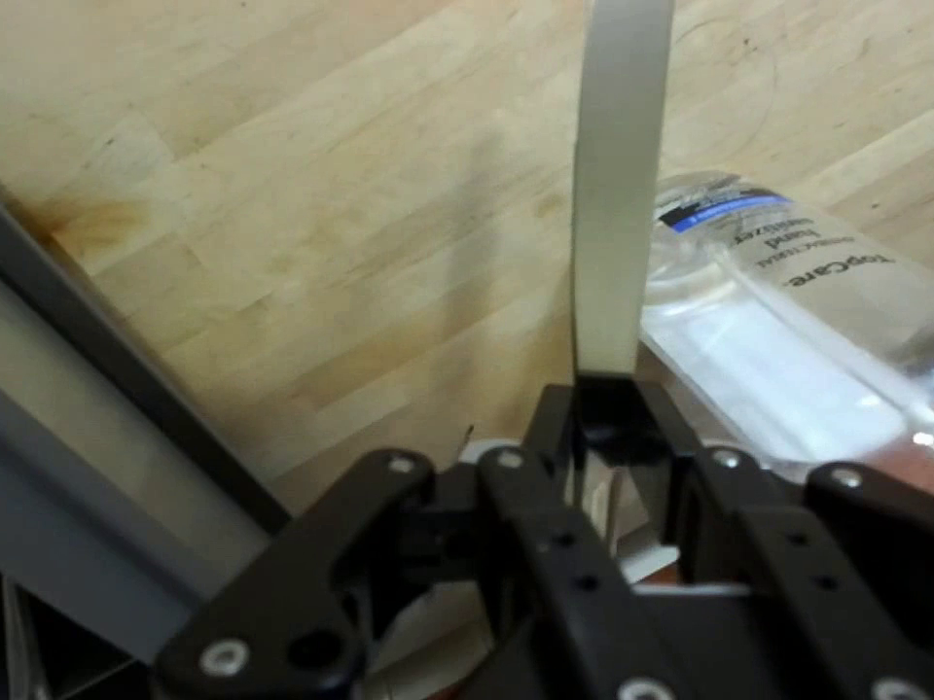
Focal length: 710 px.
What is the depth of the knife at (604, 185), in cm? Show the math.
Physical size: about 1.6 cm
Edges: (573, 183), (656, 190)
Size in pixels = sqrt((656 - 573)^2 + (190 - 183)^2) = 83 px
Distance = focal length * physical size / size in pixels = 710 * 1.6 / 83 = 13.7 cm
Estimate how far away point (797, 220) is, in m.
0.287
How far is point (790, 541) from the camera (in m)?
0.096
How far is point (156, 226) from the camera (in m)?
0.304
